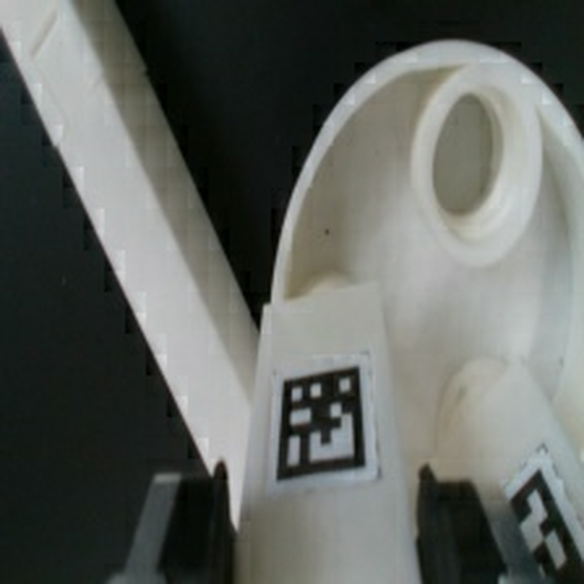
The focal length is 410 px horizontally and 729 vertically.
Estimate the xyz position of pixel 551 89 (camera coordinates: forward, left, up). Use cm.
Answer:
(13.8, -8.5, 3.7)

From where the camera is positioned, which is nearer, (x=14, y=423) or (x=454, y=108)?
(x=454, y=108)

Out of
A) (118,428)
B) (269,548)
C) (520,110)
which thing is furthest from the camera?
(118,428)

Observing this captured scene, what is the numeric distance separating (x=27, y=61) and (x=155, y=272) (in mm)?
51

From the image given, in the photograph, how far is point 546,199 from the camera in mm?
136

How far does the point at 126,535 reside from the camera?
0.187 m

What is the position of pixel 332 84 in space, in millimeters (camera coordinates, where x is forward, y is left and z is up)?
(145, -13, 40)

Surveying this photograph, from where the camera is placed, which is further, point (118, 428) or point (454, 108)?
point (118, 428)

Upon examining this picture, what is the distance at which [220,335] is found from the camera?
0.135m

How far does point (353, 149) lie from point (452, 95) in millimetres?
31

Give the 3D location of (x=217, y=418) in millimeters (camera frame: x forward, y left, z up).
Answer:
(138, 26, -25)

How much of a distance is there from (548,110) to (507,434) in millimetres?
54

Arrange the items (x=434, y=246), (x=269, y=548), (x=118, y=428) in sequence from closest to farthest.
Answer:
1. (x=269, y=548)
2. (x=434, y=246)
3. (x=118, y=428)

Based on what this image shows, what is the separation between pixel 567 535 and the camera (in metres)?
0.098

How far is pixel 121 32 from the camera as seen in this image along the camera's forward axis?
14.5 centimetres

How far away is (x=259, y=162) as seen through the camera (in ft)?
0.501

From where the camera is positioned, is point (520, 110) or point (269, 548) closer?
point (269, 548)

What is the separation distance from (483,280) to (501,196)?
0.060 feet

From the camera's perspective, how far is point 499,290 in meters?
0.143

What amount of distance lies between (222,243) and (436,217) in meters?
0.078

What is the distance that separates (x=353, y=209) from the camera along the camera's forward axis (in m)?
0.141

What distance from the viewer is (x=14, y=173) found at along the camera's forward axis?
0.537 ft
